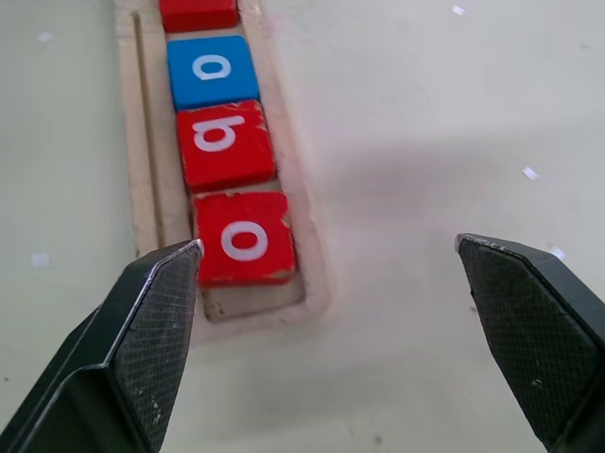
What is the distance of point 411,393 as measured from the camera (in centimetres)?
11.1

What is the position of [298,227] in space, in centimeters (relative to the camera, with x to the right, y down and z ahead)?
(0.0, 0.1, 12.7)

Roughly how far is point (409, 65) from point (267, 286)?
0.117 metres

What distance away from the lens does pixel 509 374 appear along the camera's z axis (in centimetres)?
7.9

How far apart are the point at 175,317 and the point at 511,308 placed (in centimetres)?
7.1

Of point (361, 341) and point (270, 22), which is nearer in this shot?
point (361, 341)

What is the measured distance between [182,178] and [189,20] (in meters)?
0.076

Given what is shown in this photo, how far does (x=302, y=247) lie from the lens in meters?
0.125

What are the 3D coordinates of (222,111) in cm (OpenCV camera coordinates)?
(-2.9, -4.3, 13.9)

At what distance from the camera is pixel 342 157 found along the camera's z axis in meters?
0.144

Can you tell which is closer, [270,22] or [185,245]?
[185,245]

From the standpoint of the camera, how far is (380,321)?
119 millimetres

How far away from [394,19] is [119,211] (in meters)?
0.150

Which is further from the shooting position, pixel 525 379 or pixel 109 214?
pixel 109 214

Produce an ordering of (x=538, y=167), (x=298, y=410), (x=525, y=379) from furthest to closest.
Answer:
(x=538, y=167)
(x=298, y=410)
(x=525, y=379)

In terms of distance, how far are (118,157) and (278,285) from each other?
7.7 centimetres

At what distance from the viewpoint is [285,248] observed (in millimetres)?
123

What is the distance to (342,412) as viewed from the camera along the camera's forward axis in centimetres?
11.0

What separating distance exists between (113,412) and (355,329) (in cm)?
7.6

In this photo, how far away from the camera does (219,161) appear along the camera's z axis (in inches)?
5.18

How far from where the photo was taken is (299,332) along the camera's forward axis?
0.117 m

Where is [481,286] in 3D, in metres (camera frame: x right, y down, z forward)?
(0.045, 0.015, 0.091)

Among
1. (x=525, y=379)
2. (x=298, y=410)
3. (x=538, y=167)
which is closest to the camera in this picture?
(x=525, y=379)
